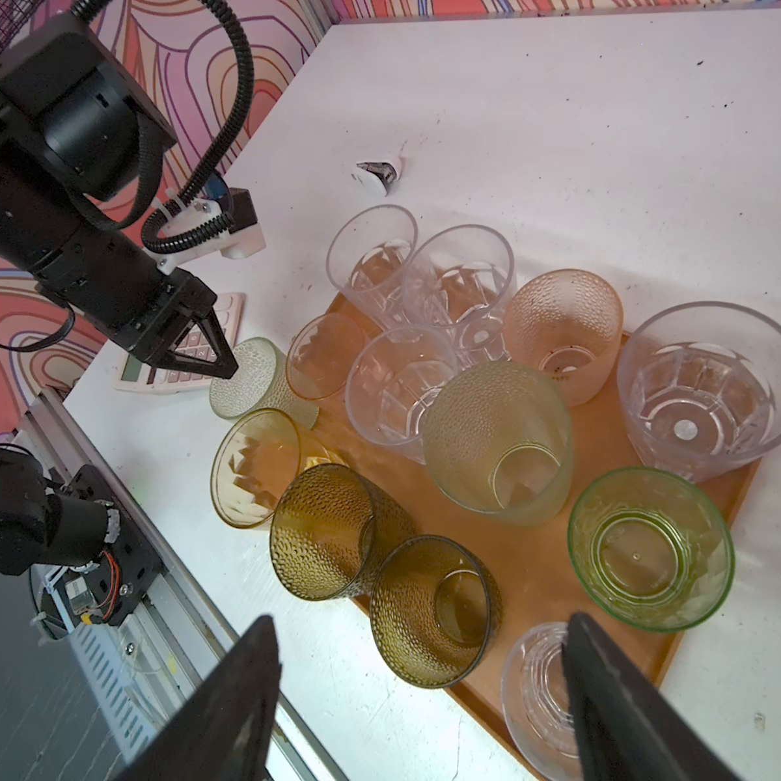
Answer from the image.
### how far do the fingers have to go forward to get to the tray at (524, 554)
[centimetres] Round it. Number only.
16

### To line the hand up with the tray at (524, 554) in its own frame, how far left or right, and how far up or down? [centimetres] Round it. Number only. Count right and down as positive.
(+8, +15)

